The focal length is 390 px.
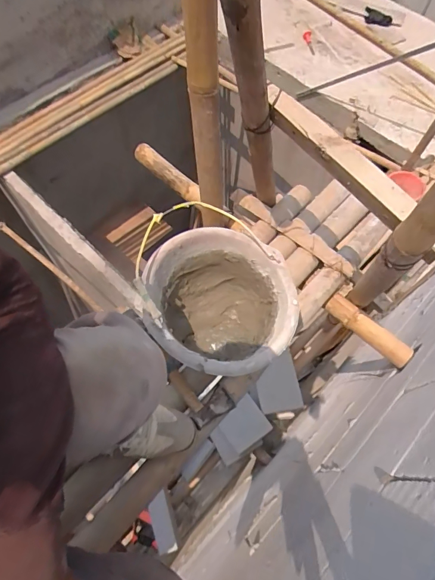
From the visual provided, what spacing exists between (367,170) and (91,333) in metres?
0.504

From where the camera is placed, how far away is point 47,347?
346 mm

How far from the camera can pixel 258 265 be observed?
78.2 centimetres

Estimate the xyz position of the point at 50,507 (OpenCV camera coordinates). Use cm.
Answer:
(-11.7, 15.3, 27.4)

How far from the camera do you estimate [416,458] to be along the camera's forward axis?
49.5 cm

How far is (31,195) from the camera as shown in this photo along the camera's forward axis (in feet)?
8.176

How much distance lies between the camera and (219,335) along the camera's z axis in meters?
0.834

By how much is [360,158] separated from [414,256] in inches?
7.52

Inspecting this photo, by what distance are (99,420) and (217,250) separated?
503 millimetres

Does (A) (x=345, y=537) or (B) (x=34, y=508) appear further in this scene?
(A) (x=345, y=537)

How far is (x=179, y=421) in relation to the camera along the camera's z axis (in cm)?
75.1

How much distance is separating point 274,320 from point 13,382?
53.7 cm

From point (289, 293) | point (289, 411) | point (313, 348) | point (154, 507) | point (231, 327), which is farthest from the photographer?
point (313, 348)

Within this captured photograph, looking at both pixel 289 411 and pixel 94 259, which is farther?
pixel 94 259

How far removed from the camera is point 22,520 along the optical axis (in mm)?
259

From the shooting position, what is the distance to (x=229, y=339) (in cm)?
82.3

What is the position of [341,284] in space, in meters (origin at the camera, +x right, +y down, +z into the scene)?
(0.308, -0.014, 0.969)

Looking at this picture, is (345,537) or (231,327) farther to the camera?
(231,327)

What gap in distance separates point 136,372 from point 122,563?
0.326m

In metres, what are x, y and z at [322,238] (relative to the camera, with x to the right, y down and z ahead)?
(0.270, -0.133, 1.004)

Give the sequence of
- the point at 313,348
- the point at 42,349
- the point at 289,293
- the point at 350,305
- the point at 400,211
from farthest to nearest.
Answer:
the point at 313,348
the point at 350,305
the point at 289,293
the point at 400,211
the point at 42,349

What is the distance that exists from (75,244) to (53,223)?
0.704 ft

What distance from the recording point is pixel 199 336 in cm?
84.5
